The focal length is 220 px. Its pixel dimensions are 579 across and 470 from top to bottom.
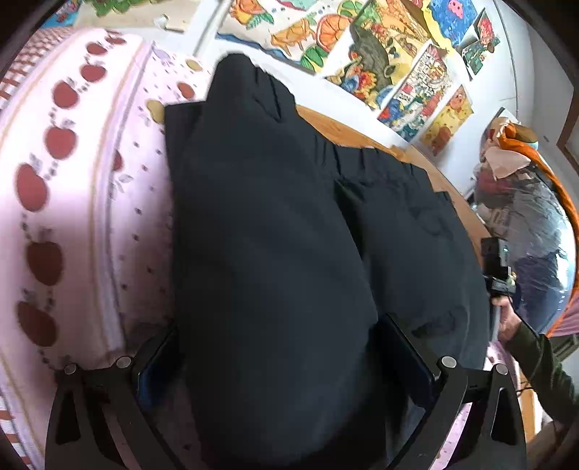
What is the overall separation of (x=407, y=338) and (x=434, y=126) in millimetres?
1026

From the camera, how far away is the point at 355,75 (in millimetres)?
433

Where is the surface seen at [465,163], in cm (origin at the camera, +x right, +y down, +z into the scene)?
(120.5, -59.5, 104.7)

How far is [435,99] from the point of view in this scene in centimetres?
55.6

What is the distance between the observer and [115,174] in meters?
0.068

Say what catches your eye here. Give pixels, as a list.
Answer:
- dark sleeve (540,363)
- large black garment (271,217)
- pink apple-print bed cover (72,181)

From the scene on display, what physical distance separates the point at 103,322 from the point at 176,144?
0.308 feet

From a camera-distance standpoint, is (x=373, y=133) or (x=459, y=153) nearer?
(x=373, y=133)

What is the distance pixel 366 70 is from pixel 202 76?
52.3 cm

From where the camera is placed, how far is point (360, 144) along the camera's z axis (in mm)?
571

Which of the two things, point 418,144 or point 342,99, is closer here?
point 342,99

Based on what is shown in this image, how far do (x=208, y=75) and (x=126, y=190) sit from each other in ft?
0.520

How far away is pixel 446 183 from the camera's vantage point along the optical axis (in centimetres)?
60.3

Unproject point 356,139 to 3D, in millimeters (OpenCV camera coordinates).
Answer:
(199, -317, 552)

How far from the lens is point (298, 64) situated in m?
0.373

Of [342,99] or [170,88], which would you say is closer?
[170,88]

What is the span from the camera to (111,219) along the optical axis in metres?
0.064

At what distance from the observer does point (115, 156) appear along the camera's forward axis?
0.225 ft
